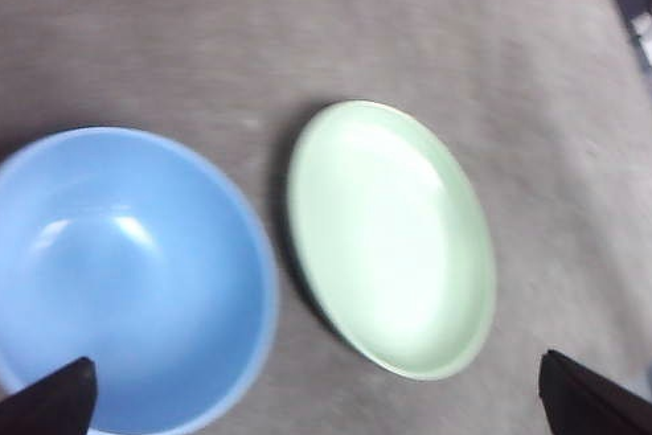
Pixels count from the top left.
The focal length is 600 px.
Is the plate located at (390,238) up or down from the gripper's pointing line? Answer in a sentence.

In the tool frame, pointing straight at the plate located at (390,238) requires the gripper to move down.

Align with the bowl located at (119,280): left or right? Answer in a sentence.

To reach the bowl located at (119,280), the hand has to go left.

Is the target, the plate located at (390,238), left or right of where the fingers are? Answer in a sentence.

To reach the plate located at (390,238), the hand has to go right.

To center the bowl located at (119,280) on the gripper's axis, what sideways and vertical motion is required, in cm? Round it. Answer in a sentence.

To center the bowl located at (119,280) on the tool axis, the gripper moves 10 centimetres to the left and 6 centimetres down.

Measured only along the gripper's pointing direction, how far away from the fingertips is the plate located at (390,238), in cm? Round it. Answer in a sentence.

Along the tool axis, the plate located at (390,238) sits beyond the tool tip by 31 centimetres.

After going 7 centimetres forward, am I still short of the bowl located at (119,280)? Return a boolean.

true

